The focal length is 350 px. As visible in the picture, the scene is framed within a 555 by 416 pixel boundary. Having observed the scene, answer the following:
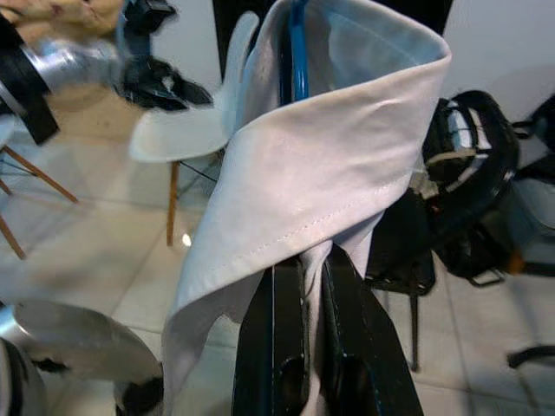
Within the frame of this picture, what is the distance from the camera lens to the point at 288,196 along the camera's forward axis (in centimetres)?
8.8

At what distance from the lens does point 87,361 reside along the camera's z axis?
504mm

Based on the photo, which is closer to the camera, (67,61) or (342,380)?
(342,380)

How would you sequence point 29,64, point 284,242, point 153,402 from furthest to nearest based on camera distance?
point 153,402
point 29,64
point 284,242

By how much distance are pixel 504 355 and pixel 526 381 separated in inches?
2.74

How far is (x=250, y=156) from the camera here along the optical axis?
9.0 cm

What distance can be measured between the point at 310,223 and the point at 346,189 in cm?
1.4

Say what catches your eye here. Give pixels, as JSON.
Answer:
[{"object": "blue hanger", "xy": [300, 65]}]

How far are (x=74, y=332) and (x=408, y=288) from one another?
643 mm

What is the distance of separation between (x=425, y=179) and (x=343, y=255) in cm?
68.0

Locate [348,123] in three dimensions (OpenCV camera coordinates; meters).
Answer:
(0.018, -0.019, 0.089)

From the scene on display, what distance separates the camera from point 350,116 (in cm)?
8.9

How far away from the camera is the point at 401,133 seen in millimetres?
93

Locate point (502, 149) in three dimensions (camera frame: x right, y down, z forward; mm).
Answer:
(396, -89, 615)

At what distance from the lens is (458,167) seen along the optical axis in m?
0.656

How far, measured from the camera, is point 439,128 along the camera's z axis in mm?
736

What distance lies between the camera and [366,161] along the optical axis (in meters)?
0.091

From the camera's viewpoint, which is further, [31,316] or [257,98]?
[31,316]
